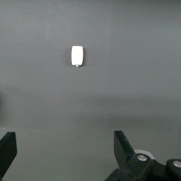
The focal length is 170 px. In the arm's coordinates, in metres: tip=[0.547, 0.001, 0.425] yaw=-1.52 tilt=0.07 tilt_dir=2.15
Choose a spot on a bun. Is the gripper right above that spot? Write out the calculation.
Bun: pixel (77, 55)
Spot straight below the gripper: (80, 81)
Gap right in the image: about -0.008 m
Gap up in the image: about 0.092 m
Image right, in the arm's axes = (cos(yaw), sin(yaw)) = (cos(-1.52), sin(-1.52)) = (0.051, -0.999)
Image up, in the arm's axes = (-sin(yaw), cos(yaw)) = (0.999, 0.051)
Move = gap right * image right + gap up * image up = -0.008 * (0.051, -0.999) + 0.092 * (0.999, 0.051) = (0.091, 0.013) m
Goal = tip + move = (0.547, 0.001) + (0.091, 0.013) = (0.638, 0.014) m
Length of the move = sqrt(0.091^2 + 0.013^2) = 0.092 m
Lined up (within 0.02 m)? 0.092 >= 0.02, so no
